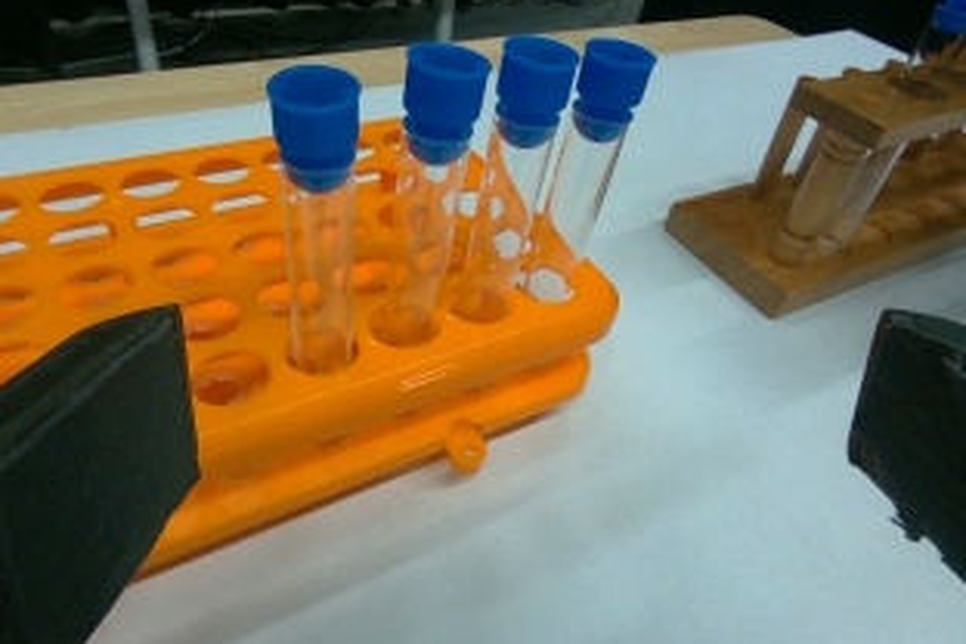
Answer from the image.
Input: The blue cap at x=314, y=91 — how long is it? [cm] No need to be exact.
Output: 2 cm.
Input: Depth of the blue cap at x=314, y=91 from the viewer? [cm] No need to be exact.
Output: 12 cm.
